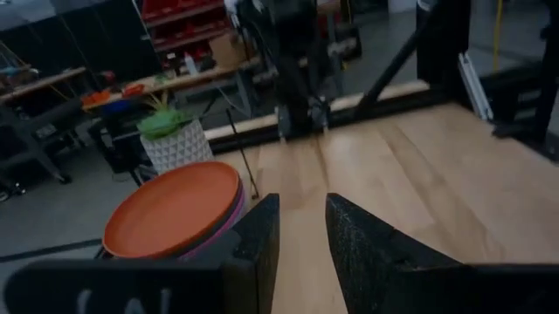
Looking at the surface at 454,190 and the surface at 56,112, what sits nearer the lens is the surface at 454,190.
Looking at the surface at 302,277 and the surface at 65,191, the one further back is the surface at 65,191.
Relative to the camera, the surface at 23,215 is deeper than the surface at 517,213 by 2.42 metres.
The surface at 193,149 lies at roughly 0.61 metres from the camera.
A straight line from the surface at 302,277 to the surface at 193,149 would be 0.38 metres long.
